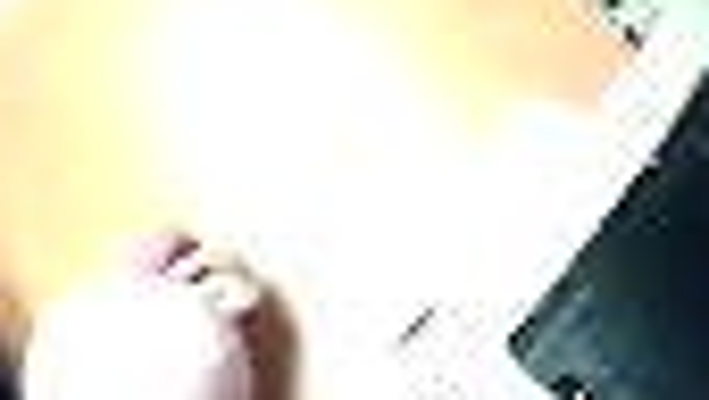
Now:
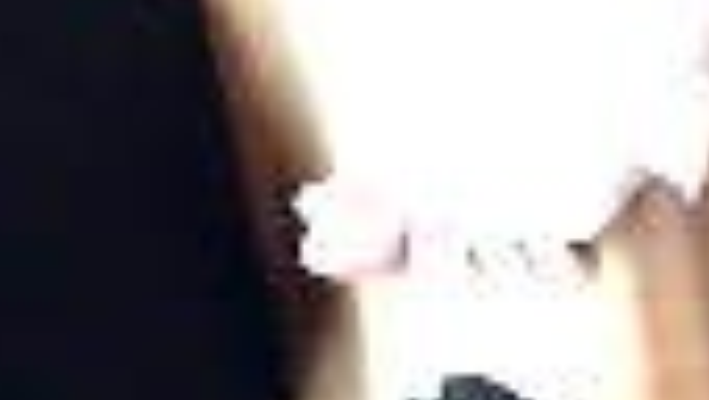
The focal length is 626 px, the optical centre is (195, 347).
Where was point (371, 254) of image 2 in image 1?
out of view
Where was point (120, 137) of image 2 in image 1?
out of view
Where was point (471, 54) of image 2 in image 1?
out of view
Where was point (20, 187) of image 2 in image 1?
out of view
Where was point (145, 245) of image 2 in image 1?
out of view
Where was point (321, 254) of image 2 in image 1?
out of view
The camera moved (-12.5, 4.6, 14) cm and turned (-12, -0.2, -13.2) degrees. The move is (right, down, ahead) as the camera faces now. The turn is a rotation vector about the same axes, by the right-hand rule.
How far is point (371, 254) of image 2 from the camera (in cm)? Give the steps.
Same point in image 1: out of view, so can't triangulate
Depth ~ 20.1 cm
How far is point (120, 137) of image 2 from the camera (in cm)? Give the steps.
Same point in image 1: out of view, so can't triangulate
Depth ~ 21.0 cm
